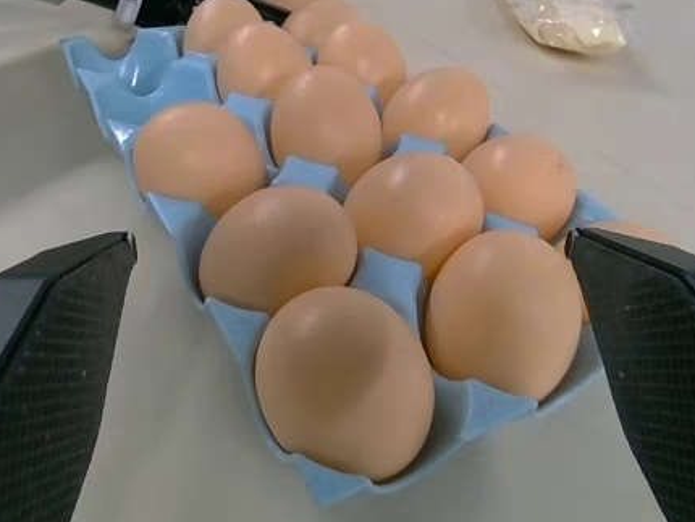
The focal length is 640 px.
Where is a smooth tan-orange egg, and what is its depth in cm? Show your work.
Location: (196, 154)
Endpoints: (139, 134), (266, 177)
Size in the image = sqrt((266 - 139)^2 + (177 - 134)^2) = 134 px
Physical size: about 4.4 cm
Distance from the camera = focal length * physical size / size in the image = 640 * 4.4 / 134 = 21.0 cm
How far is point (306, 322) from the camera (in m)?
0.151
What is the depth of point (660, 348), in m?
0.078
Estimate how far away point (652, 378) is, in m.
0.080
